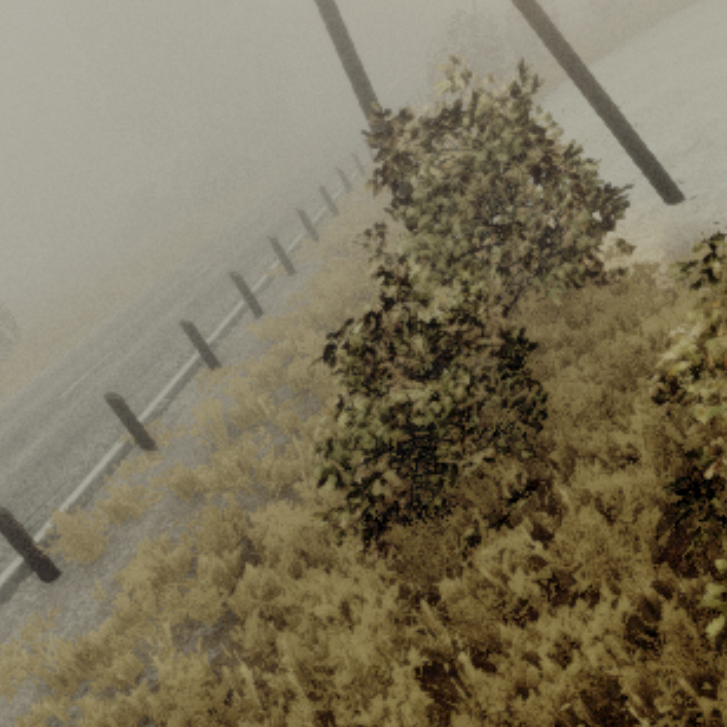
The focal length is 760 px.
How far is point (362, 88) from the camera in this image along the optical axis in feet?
35.6

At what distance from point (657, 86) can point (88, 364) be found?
639 inches

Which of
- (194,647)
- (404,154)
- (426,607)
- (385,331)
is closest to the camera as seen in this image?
(426,607)

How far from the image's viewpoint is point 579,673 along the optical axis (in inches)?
158

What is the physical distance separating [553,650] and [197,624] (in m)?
3.65

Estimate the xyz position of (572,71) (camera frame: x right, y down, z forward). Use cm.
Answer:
(292, -406, 999)

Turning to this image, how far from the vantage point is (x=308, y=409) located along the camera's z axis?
10.2 metres

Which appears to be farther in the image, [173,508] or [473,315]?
[173,508]

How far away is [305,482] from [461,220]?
3.10 meters

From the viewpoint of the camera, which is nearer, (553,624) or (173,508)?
(553,624)

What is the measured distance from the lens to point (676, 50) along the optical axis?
2312 centimetres

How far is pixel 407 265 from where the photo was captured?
18.1ft

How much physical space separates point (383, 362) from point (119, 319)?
63.1 feet

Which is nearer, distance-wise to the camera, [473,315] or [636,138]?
[473,315]

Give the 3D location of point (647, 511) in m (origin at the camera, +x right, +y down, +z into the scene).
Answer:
(1.81, 0.93, 4.60)

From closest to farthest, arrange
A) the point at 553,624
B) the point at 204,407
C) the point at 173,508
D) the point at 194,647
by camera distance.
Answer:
the point at 553,624
the point at 194,647
the point at 173,508
the point at 204,407

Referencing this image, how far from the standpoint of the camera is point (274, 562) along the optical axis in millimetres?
7198

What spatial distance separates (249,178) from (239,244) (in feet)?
82.3

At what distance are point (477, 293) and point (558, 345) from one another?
2.63m

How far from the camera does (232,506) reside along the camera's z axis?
780 centimetres

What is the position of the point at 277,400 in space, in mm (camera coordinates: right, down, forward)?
(-1126, 485, 10974)
